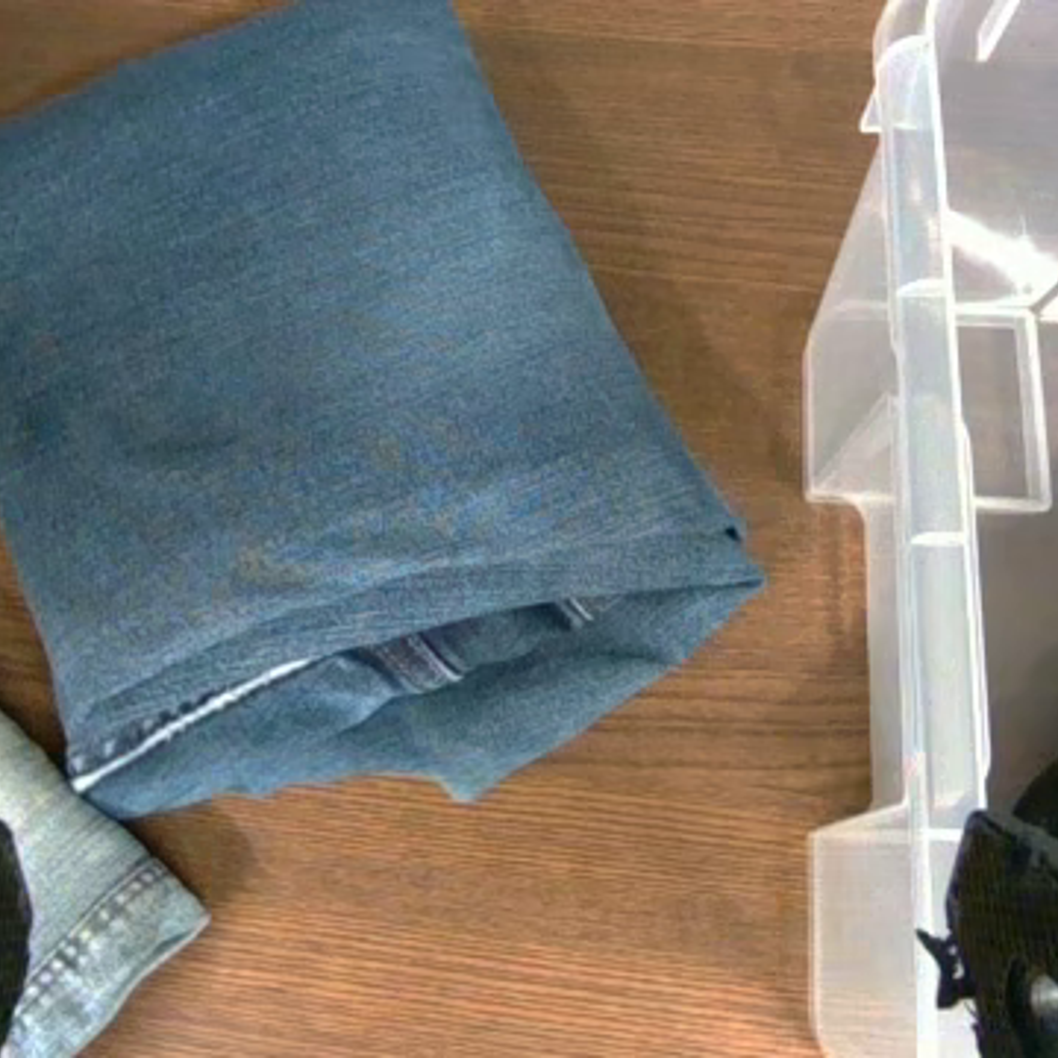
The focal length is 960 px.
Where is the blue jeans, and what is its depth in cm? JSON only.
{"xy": [371, 530], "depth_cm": 25.2}
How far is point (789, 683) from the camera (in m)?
0.297
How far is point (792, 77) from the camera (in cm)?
36.3
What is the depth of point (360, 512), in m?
0.255
